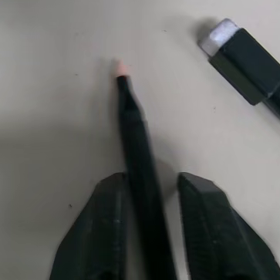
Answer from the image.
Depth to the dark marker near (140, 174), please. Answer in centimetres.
9.4 cm
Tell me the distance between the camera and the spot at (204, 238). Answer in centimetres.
7.1 cm
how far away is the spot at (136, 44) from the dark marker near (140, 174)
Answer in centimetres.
4.8 cm
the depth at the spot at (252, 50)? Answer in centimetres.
10.4 cm
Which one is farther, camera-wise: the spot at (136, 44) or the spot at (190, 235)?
the spot at (136, 44)
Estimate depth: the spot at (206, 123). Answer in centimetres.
11.0 cm
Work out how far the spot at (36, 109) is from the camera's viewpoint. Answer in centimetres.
10.2 cm
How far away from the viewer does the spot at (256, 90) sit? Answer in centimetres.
10.5 cm
